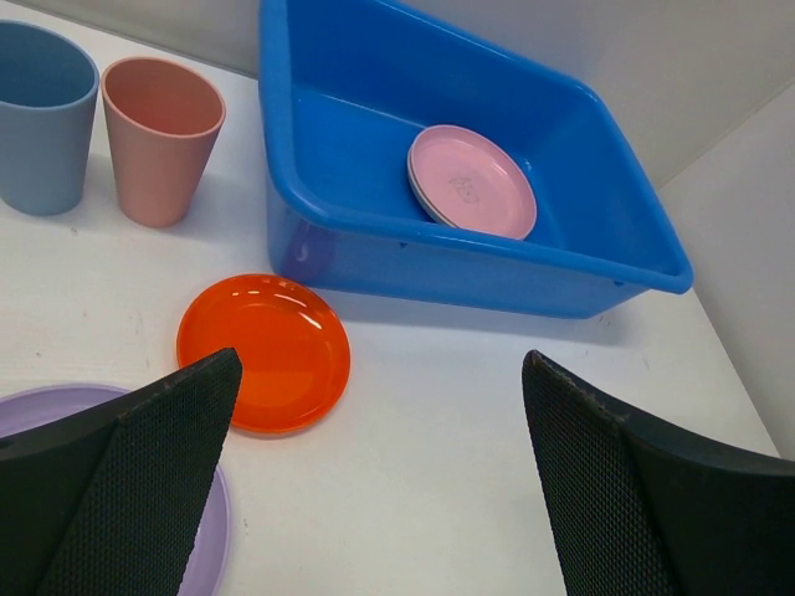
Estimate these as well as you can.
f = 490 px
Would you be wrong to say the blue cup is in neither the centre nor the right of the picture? no
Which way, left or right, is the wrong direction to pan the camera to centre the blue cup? right
